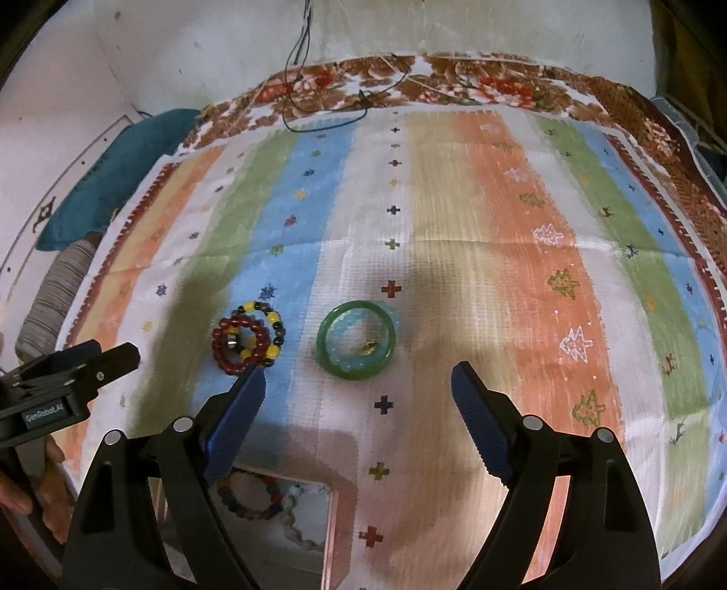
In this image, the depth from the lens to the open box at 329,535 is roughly 15.7 centimeters.
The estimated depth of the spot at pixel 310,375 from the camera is 24.3 centimeters.
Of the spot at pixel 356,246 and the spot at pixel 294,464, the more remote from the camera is the spot at pixel 356,246.
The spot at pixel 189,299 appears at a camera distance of 32.0 centimeters.
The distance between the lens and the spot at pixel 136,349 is 13.3 centimeters.
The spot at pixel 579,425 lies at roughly 16.8 centimeters from the camera.
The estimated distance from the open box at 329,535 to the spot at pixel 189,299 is 31.8 centimeters.
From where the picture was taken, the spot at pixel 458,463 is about 17.8 centimeters away.
